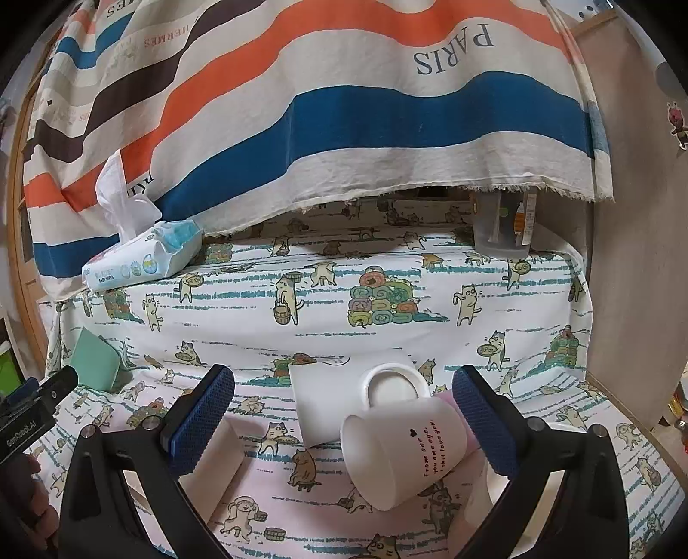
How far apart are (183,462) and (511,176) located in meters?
0.282

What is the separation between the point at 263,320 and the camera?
281 mm

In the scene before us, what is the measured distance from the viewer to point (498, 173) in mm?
195

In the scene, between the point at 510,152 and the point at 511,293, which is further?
the point at 511,293

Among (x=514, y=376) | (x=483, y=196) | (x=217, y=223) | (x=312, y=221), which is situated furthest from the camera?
(x=312, y=221)

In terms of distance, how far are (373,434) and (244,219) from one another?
29.9 cm

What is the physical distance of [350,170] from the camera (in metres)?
0.216

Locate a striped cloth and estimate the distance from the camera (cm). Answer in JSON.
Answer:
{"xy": [344, 107], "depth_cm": 19.7}

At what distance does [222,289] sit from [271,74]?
261mm

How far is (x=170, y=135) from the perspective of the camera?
27.6 cm

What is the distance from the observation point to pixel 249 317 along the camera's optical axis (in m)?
0.282

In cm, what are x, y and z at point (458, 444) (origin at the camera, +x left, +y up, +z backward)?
(-8.1, -10.9, -15.1)

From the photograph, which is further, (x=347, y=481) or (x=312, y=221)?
(x=312, y=221)

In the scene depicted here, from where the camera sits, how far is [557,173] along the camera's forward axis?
0.547 ft

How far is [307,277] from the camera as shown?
278mm

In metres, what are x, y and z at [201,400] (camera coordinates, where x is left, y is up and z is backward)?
(0.051, -0.040, -0.079)

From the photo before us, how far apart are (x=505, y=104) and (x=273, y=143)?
0.816 feet

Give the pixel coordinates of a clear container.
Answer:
[503, 227]

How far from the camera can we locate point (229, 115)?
0.832 feet
